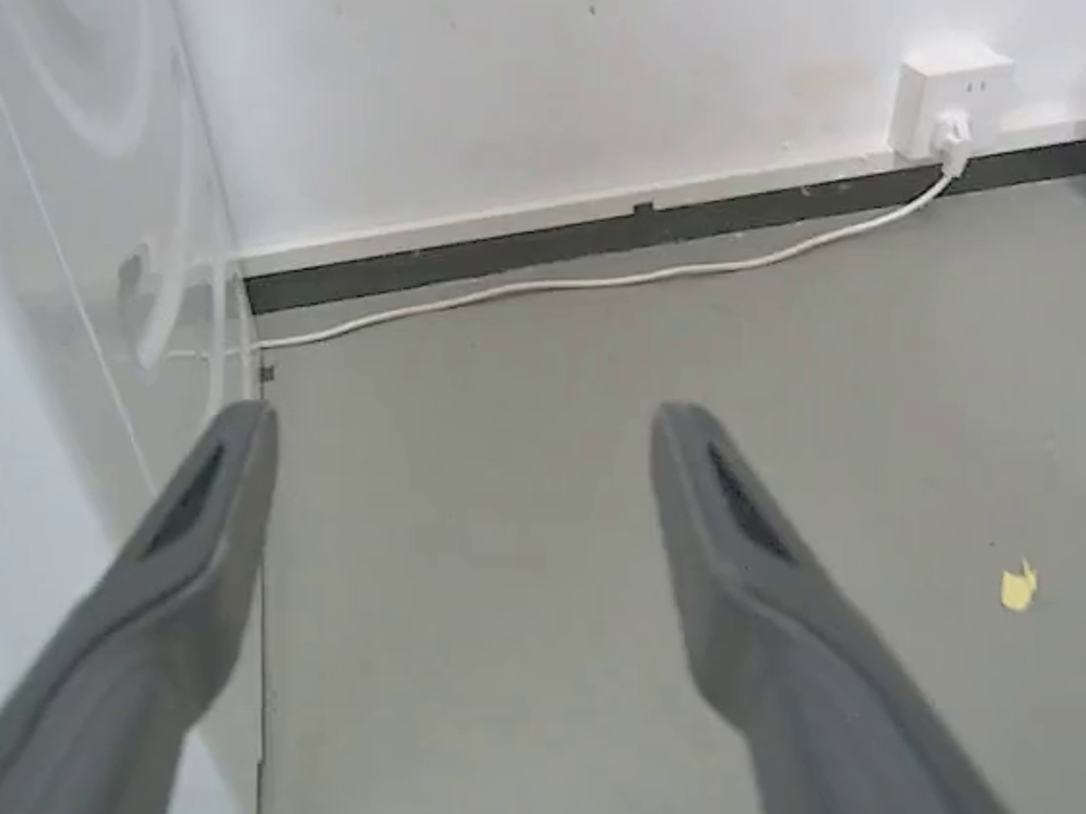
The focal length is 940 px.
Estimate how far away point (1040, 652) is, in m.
0.578
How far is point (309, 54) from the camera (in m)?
0.797
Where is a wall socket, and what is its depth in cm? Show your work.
Position in the image: (959, 78)
Opposite edges: (895, 103), (1011, 103)
Apparent size = 1011 - 895 = 116 px
True size ≈ 10.9 cm
Distance from the camera = focal length * true size / apparent size = 940 * 10.9 / 116 = 88.3 cm
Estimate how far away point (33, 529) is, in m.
0.343
